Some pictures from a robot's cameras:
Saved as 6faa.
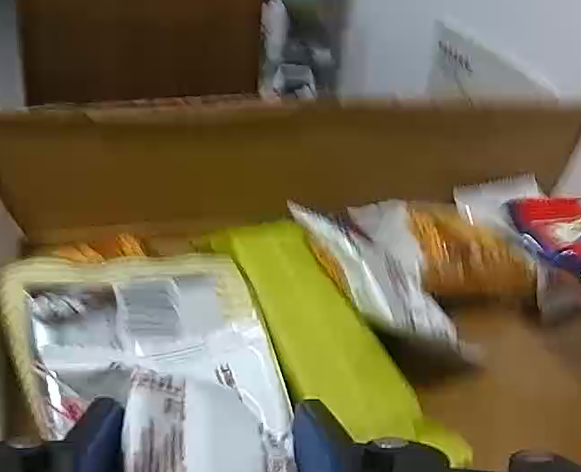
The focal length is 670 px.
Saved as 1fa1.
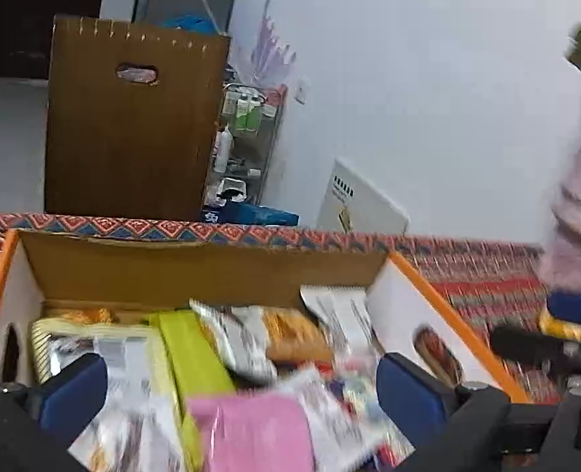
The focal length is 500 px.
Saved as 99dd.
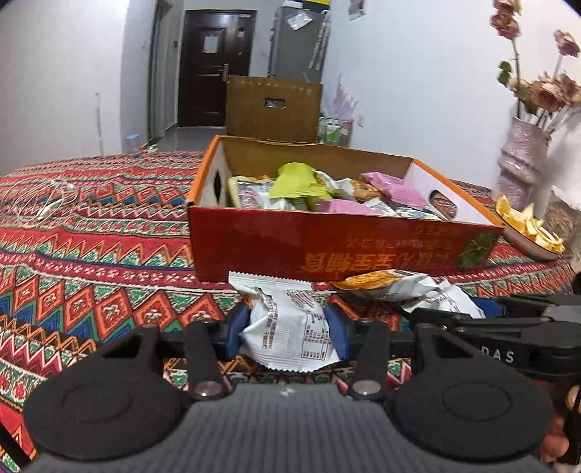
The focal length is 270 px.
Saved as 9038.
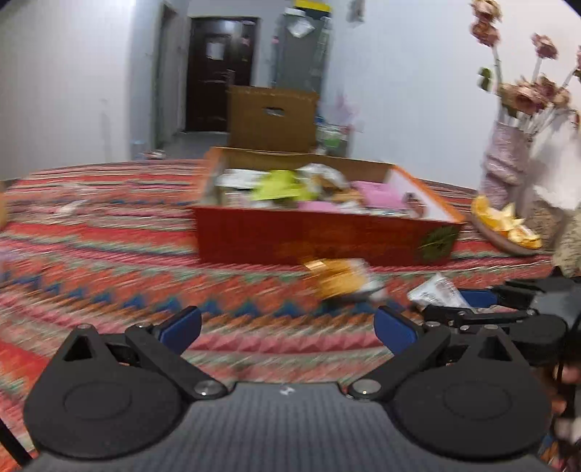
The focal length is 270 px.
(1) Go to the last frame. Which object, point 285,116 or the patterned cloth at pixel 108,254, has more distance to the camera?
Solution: point 285,116
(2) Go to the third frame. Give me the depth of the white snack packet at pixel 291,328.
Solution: about 12.5 cm
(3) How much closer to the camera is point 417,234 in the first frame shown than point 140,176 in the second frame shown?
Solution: 78.6 cm
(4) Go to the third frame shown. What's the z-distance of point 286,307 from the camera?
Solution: about 13.3 cm
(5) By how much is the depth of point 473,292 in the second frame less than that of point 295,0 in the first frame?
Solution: 120.5 cm
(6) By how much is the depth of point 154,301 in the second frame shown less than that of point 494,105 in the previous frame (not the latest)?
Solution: 25.5 cm
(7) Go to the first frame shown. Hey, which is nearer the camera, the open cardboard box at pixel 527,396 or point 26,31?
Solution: the open cardboard box at pixel 527,396
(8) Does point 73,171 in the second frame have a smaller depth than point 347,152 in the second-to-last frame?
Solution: no
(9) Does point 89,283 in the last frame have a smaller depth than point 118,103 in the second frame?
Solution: yes
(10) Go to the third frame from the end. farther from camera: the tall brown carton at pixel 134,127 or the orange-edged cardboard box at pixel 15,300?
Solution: the tall brown carton
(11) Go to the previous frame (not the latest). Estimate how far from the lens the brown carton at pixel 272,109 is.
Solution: about 100.8 cm
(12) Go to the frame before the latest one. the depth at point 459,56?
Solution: about 74.1 cm
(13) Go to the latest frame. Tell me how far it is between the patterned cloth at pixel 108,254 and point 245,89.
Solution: about 101.7 cm
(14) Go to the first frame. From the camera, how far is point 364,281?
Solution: about 23.7 cm
